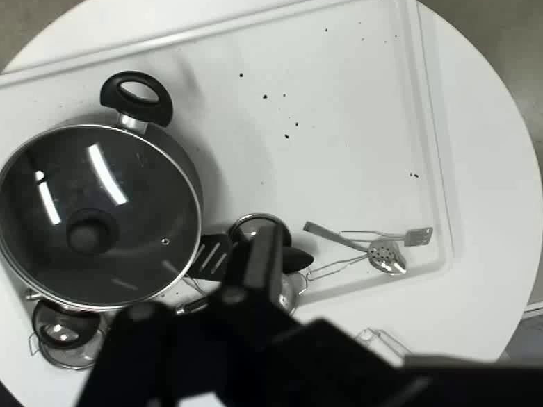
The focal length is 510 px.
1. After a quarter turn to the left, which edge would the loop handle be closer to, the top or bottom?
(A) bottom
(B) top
A
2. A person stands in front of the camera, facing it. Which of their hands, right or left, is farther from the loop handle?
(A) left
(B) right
A
